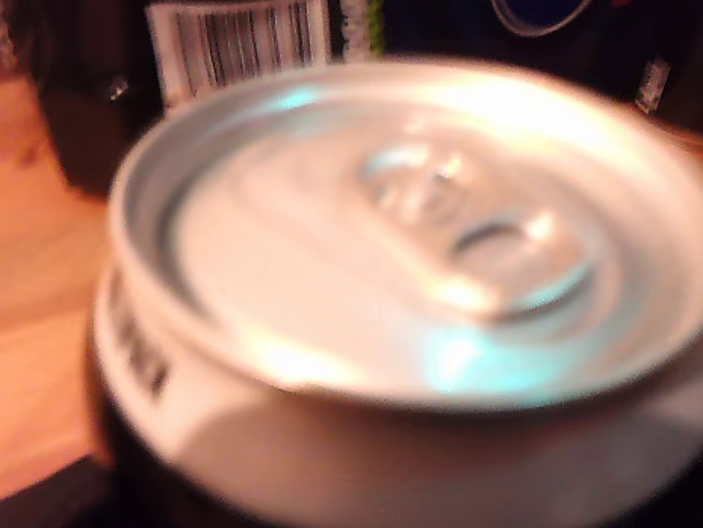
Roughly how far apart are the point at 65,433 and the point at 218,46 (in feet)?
0.43

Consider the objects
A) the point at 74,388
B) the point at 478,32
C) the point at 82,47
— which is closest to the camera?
the point at 74,388

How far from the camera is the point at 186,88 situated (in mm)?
234

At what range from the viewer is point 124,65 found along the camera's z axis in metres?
0.22

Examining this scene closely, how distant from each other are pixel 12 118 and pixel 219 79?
0.414 feet

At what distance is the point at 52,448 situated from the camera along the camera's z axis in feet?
0.57

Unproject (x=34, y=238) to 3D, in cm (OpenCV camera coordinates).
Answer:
(-10.9, -0.9, 24.3)

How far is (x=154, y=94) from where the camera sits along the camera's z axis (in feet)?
0.76

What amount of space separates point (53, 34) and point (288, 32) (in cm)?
7.4

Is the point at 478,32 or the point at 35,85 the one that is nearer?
the point at 35,85

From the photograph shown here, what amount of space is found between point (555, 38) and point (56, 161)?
0.21 m

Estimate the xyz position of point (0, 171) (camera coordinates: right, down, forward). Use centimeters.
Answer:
(-13.7, -3.6, 27.6)

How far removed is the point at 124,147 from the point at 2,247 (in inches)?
2.09

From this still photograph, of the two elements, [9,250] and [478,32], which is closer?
[9,250]

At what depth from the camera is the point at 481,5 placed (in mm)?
271

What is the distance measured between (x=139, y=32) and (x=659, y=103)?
0.22 m

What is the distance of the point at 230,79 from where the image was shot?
0.785 feet

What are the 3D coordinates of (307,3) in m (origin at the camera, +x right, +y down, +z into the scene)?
(-0.015, -0.090, 0.238)

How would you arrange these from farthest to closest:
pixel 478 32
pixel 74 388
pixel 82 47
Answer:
pixel 478 32
pixel 82 47
pixel 74 388

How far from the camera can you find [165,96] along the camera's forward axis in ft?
0.76

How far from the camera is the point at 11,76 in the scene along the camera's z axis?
1.124 ft

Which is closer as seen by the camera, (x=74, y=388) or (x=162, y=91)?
(x=74, y=388)

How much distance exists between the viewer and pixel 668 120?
0.30 meters
